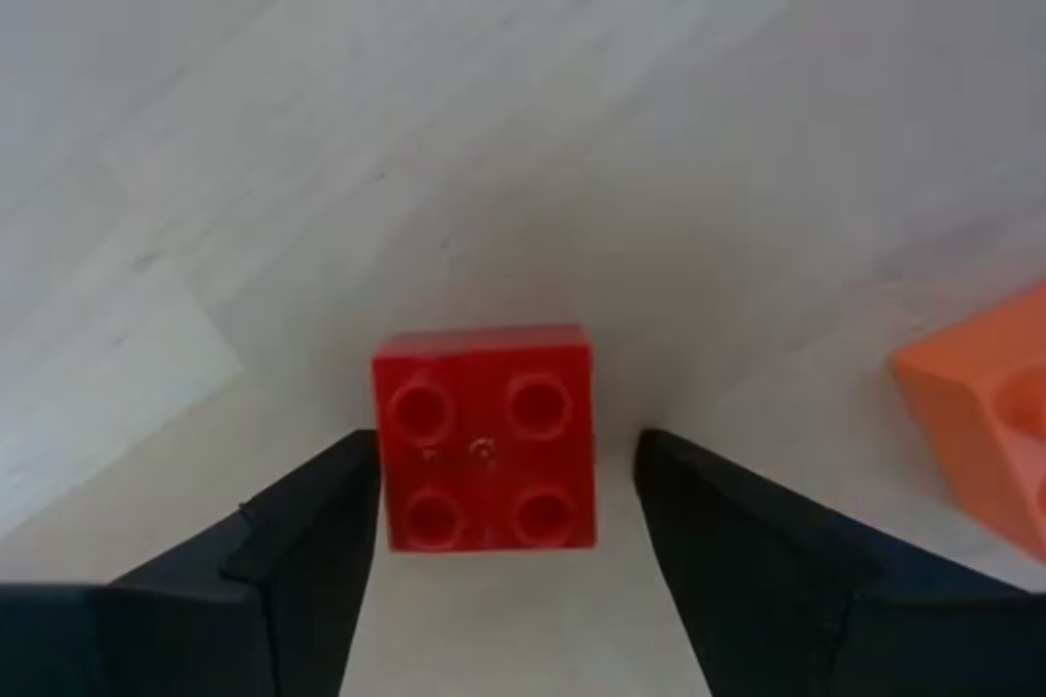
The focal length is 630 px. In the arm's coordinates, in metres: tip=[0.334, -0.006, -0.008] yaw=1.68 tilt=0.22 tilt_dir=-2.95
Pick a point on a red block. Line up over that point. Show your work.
Red block: pixel (487, 440)
Spot straight below the gripper: (501, 465)
Gap right in the image: about -0.003 m
Gap up in the image: about 0.009 m
Image right, in the arm's axes = (cos(yaw), sin(yaw)) = (cos(1.68), sin(1.68)) = (-0.109, 0.994)
Image up, in the arm's axes = (-sin(yaw), cos(yaw)) = (-0.994, -0.109)
Move = gap right * image right + gap up * image up = -0.003 * (-0.109, 0.994) + 0.009 * (-0.994, -0.109) = (-0.009, -0.004) m
Goal = tip + move = (0.334, -0.006) + (-0.009, -0.004) = (0.325, -0.010) m
Distance to move = sqrt((-0.009)^2 + (-0.004)^2) = 0.010 m
Lined up already (within 0.02 m)? 0.010 < 0.02, so yes
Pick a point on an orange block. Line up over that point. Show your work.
Orange block: pixel (994, 436)
Spot straight below the gripper: (501, 465)
Gap right in the image: about 0.068 m
Gap up in the image: about 0.010 m
Image right, in the arm's axes = (cos(yaw), sin(yaw)) = (cos(1.68), sin(1.68)) = (-0.109, 0.994)
Image up, in the arm's axes = (-sin(yaw), cos(yaw)) = (-0.994, -0.109)
Move = gap right * image right + gap up * image up = 0.068 * (-0.109, 0.994) + 0.010 * (-0.994, -0.109) = (-0.017, 0.067) m
Goal = tip + move = (0.334, -0.006) + (-0.017, 0.067) = (0.317, 0.061) m
Distance to move = sqrt((-0.017)^2 + 0.067^2) = 0.069 m
Lined up already (within 0.02 m)? 0.069 >= 0.02, so no
